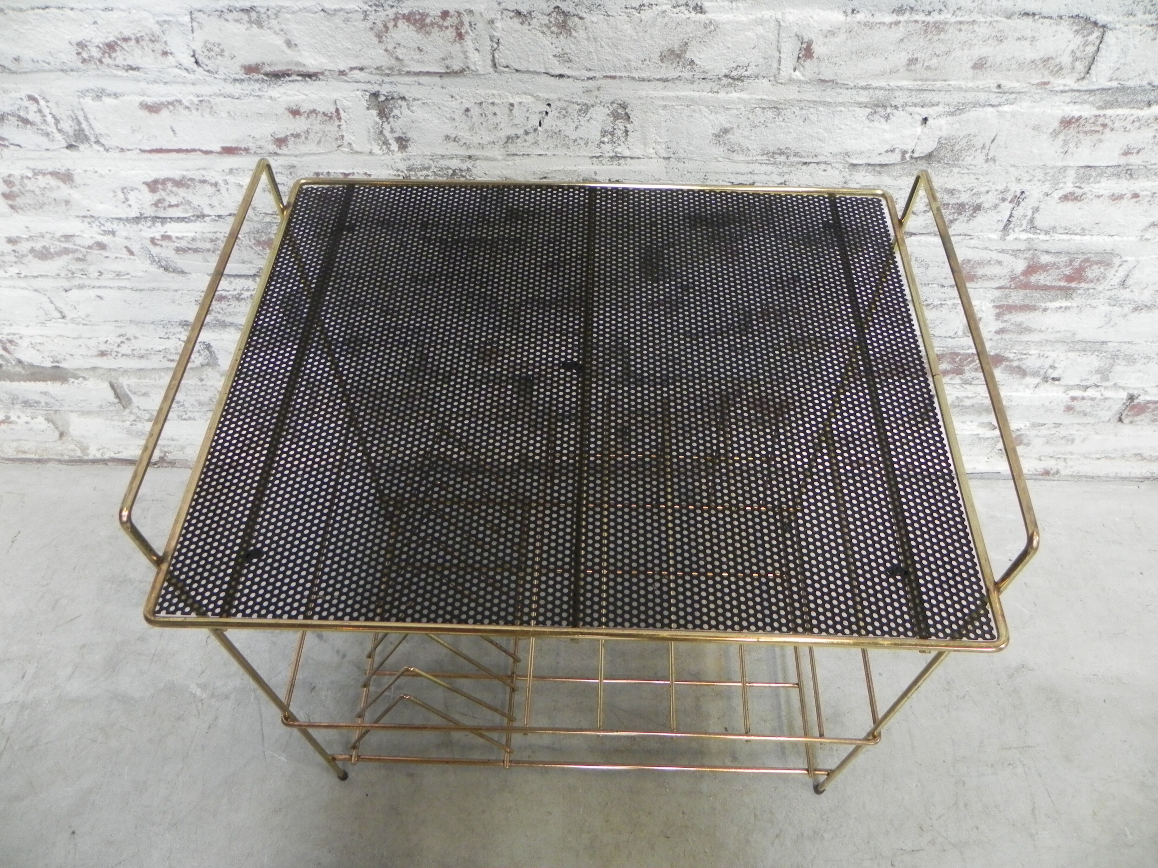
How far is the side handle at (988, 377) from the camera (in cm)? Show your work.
Endpoints: (913, 180), (1020, 571)
True span ≈ 26.5 cm
Span in pixels = sqrt((1020 - 913)^2 + (571 - 180)^2) = 405 px
Focal length ≈ 870 px
Distance = focal length * true span / span in pixels = 870 * 26.5 / 405 = 56.9 cm
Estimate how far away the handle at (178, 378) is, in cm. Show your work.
Endpoints: (270, 163), (137, 544)
True span ≈ 26.7 cm
Span in pixels = sqrt((270 - 137)^2 + (544 - 163)^2) = 404 px
Distance = focal length * true span / span in pixels = 870 * 26.7 / 404 = 57.5 cm
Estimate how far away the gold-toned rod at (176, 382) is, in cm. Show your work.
Endpoints: (269, 162), (135, 546)
True span ≈ 27.0 cm
Span in pixels = sqrt((269 - 135)^2 + (546 - 162)^2) = 407 px
Distance = focal length * true span / span in pixels = 870 * 27.0 / 407 = 57.7 cm
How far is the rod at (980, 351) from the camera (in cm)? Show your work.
Endpoints: (914, 183), (1021, 572)
True span ≈ 26.4 cm
Span in pixels = sqrt((1021 - 914)^2 + (572 - 183)^2) = 403 px
Distance = focal length * true span / span in pixels = 870 * 26.4 / 403 = 57.0 cm
